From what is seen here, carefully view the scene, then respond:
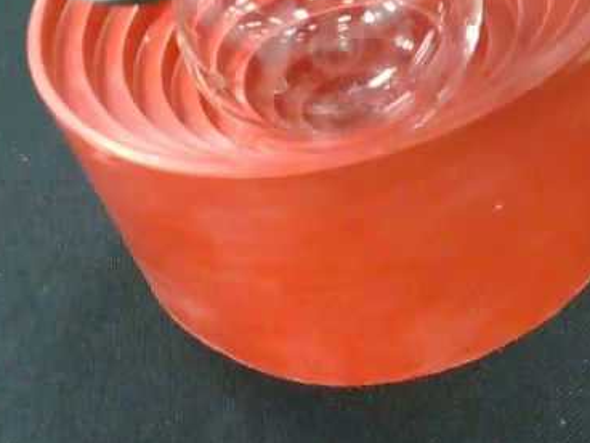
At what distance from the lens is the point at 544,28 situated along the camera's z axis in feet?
0.474

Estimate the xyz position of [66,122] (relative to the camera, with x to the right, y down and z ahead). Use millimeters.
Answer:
(-32, -14, 139)

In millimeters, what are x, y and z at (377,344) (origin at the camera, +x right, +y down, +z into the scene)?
(13, 19, 148)

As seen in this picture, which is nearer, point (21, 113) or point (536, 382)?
point (536, 382)

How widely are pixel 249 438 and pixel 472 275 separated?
44 millimetres

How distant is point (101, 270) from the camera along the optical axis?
18.7cm

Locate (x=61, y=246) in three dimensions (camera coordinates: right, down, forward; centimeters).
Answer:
(-4.6, 0.5, 19.3)

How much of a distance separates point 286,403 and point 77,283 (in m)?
0.052

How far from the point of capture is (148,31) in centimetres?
17.4

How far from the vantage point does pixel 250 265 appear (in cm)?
13.8

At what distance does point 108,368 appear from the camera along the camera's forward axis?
17.0cm

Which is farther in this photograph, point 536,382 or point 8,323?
point 8,323

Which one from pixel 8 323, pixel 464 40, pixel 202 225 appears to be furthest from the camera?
pixel 8 323

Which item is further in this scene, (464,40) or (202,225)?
(464,40)

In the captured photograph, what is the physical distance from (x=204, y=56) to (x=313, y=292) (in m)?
0.043

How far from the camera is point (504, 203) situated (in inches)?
5.25

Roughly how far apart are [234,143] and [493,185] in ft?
0.154

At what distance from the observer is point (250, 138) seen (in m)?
0.158

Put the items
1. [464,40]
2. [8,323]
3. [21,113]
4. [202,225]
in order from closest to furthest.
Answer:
[202,225] → [464,40] → [8,323] → [21,113]

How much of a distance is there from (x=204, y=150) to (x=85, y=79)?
22mm

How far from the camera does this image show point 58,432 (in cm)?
16.3

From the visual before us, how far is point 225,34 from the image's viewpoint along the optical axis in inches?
6.03

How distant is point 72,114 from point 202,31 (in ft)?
0.087
